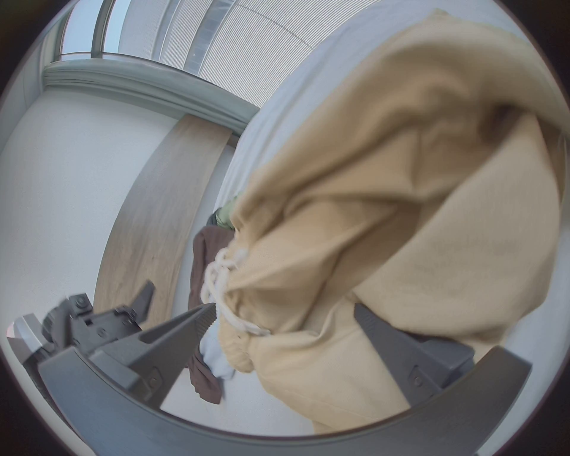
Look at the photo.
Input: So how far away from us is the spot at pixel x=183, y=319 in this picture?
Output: 6 cm
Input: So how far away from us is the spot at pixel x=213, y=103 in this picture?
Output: 78 cm
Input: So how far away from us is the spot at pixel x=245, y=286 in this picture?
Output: 10 cm
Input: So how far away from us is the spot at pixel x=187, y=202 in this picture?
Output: 74 cm
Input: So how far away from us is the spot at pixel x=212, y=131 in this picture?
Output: 93 cm
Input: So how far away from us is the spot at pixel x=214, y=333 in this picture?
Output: 21 cm
